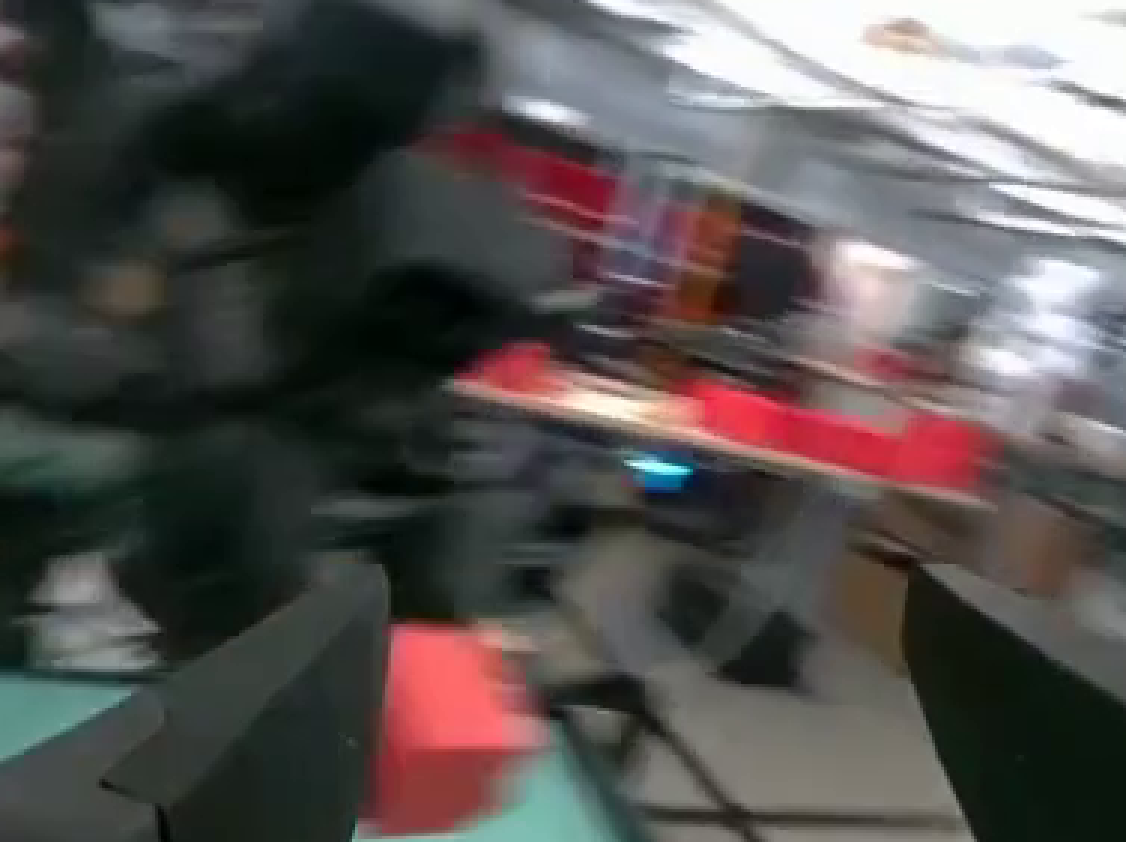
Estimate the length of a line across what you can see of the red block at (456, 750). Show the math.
True span ≈ 4.3 cm
Edge pixels: (446, 831), (473, 630)
Span in pixels = √((473 - 446)² + (831 - 630)²) = 203 px
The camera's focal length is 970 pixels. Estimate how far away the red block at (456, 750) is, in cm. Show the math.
Distance = focal length × true span / span in pixels = 970 × 4.3 / 203 = 20.5 cm
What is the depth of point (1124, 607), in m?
3.435
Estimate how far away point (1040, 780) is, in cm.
8.1
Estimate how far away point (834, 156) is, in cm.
446.3
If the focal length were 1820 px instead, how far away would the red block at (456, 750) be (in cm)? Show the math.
Distance = focal length × true span / span in pixels = 1820 × 4.3 / 203 = 38.6 cm
